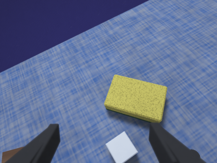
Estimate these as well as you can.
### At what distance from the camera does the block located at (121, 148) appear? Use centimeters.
19.1 cm from the camera.

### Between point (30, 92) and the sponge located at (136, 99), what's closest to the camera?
The sponge located at (136, 99) is in front.

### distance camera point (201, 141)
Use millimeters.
Its depth is about 212 mm.

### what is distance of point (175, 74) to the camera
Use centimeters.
Close to 26.5 cm.

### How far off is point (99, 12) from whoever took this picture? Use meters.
About 1.687 m.

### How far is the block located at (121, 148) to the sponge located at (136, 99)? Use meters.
About 0.075 m.

